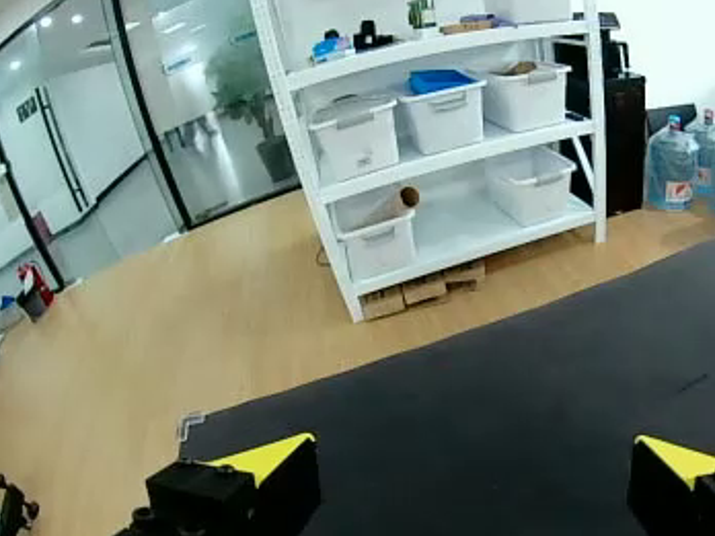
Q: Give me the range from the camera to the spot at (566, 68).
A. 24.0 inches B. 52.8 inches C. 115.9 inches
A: B. 52.8 inches
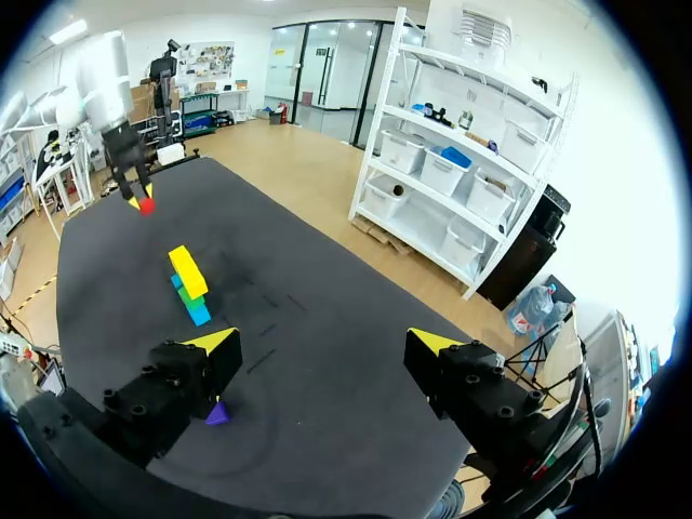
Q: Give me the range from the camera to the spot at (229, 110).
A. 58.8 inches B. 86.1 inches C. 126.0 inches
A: C. 126.0 inches
